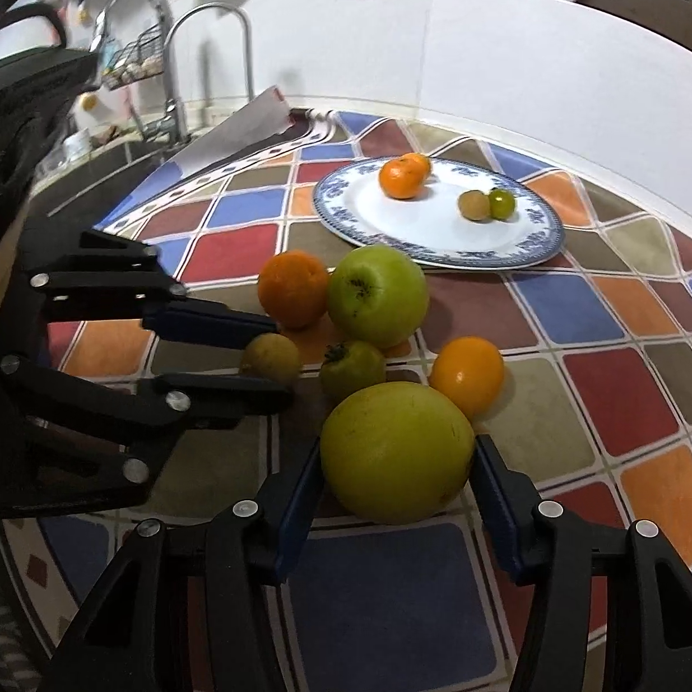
Input: If the tap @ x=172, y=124 and the large yellow-green fruit @ x=396, y=445 are sorted by x with reverse=False, which ends up last, the large yellow-green fruit @ x=396, y=445 or the tap?
Output: The large yellow-green fruit.
Input: To touch the tap and then the large yellow-green fruit @ x=396, y=445, should the gripper travel to the left or right?
Output: Right.
Input: If a flash went off at the camera, which object would its light reach last, the tap or the green apple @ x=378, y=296?
Output: The tap.
